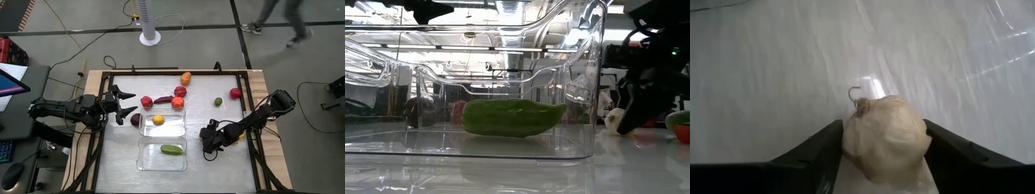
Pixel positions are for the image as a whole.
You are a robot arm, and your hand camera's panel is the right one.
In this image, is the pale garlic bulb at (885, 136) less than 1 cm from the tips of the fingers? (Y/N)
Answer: N.
